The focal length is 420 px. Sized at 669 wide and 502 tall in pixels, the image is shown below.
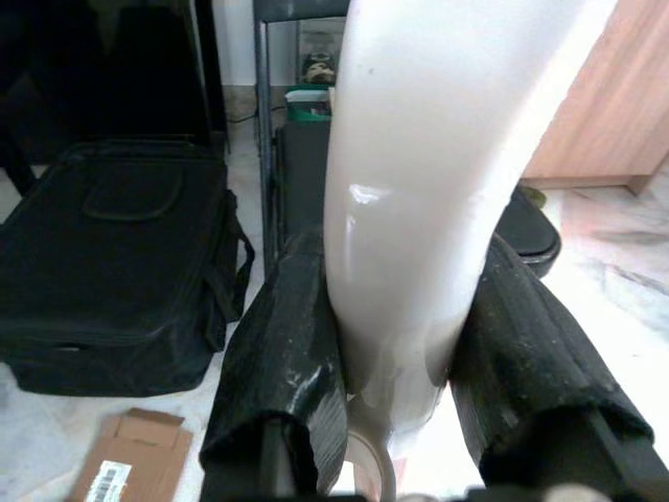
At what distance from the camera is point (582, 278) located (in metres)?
1.059

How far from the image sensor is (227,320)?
2.793 feet

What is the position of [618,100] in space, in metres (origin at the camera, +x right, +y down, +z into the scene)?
(0.686, -0.351, 1.051)

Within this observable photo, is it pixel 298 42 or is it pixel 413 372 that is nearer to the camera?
pixel 413 372

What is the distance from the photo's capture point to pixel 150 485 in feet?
2.202

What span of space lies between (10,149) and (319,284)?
97.9cm

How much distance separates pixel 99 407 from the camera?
0.766m

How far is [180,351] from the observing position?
0.695m

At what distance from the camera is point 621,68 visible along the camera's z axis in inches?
38.95

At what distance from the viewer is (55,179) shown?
2.745 feet

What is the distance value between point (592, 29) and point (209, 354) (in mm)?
840

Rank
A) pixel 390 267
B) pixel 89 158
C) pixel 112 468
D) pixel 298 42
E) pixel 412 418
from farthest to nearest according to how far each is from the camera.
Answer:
1. pixel 298 42
2. pixel 89 158
3. pixel 112 468
4. pixel 412 418
5. pixel 390 267

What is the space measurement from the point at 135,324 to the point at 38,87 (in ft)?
1.847

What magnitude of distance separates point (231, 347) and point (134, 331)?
626 mm

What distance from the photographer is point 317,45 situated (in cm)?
127.0

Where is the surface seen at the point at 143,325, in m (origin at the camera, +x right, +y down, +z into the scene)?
(-0.288, 0.121, 0.615)

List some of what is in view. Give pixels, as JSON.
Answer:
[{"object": "cream dustpan handle", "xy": [418, 178]}]

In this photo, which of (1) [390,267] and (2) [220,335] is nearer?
(1) [390,267]
